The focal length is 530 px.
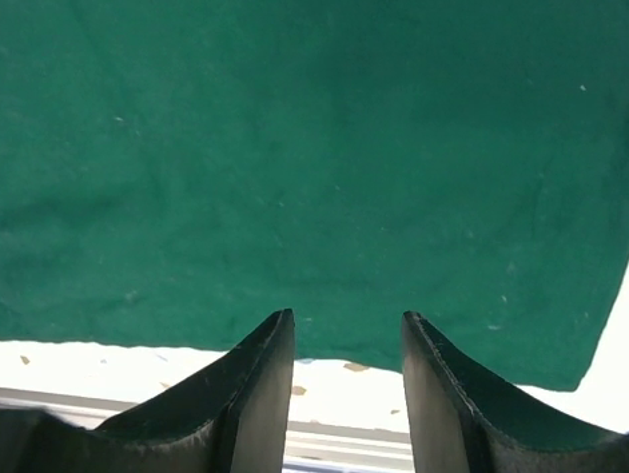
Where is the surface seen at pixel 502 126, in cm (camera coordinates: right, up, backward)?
(6.1, 3.6, -16.8)

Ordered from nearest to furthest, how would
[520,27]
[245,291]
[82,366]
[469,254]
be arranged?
[520,27], [469,254], [245,291], [82,366]

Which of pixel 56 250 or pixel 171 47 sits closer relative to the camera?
pixel 171 47

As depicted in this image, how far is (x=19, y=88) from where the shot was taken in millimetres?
207

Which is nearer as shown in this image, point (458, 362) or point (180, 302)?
point (458, 362)

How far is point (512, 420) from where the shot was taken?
2.71 inches

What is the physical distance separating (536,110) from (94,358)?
1.081 feet

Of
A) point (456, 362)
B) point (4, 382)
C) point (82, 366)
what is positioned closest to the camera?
point (456, 362)

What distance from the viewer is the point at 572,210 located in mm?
181

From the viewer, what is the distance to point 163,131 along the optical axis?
204 mm

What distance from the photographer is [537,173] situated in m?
0.176

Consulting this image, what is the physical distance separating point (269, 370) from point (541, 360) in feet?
0.597

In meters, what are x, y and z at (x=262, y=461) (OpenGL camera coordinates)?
(-0.010, -0.041, -0.095)

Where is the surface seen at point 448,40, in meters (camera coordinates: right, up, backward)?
(0.039, 0.057, -0.153)

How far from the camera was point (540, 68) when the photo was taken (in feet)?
0.497

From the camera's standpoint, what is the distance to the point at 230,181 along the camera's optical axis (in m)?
0.213

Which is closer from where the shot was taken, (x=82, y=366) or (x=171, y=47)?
(x=171, y=47)

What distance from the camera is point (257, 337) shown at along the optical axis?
11.9 centimetres

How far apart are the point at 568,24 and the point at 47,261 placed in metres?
0.256

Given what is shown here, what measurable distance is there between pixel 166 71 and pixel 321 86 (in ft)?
0.178

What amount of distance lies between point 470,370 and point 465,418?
0.085ft

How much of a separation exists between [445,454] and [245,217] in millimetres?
159

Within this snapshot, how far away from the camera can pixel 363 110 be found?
0.177 m
